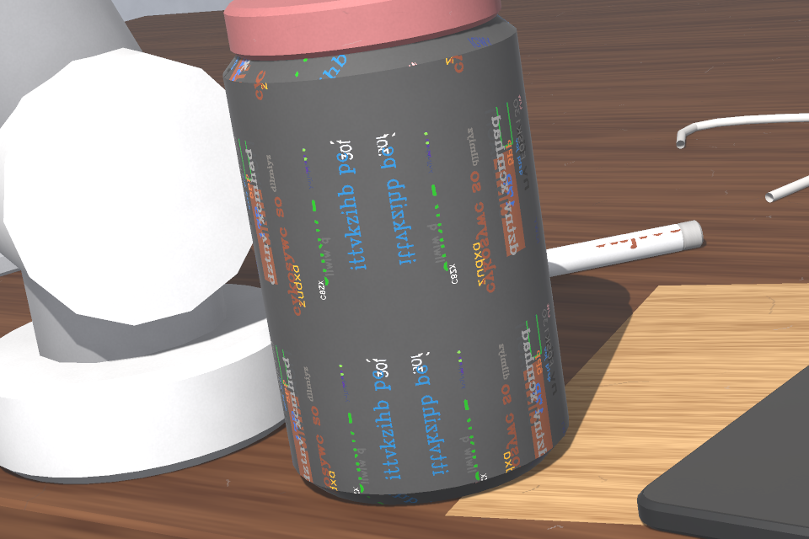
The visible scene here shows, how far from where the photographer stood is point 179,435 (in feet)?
1.828

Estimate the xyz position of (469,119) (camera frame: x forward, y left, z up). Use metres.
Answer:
(0.478, -0.018, 0.042)

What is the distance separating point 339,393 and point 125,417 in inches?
3.56

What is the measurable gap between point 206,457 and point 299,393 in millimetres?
69

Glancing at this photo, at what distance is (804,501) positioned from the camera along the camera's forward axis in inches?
17.65

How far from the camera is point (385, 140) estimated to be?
1.545ft

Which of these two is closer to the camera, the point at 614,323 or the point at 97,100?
the point at 97,100

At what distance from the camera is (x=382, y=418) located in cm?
49.4

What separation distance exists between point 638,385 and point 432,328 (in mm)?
115

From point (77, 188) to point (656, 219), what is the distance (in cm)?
32.3

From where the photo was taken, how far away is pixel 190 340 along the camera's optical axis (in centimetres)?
58.1

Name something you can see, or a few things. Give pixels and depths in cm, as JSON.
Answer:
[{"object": "marker", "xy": [624, 248], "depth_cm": 71.3}]

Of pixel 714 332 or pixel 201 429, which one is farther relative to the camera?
pixel 714 332

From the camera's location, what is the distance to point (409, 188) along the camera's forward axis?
47.5cm

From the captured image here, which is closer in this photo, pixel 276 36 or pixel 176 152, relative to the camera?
pixel 276 36

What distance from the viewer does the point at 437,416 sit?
1.616 ft

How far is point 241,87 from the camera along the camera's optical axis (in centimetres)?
48.7

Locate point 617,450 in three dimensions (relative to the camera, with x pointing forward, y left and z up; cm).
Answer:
(52.3, -6.5, -5.5)
